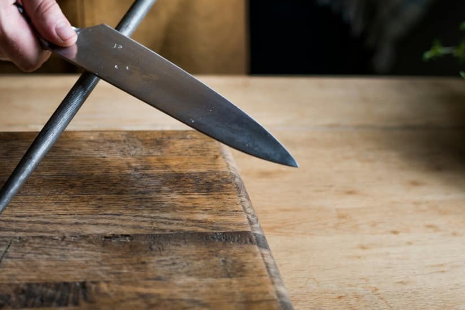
the knife blade distance from lens: 62.4 cm.
the knife blade len: 19.0 cm.
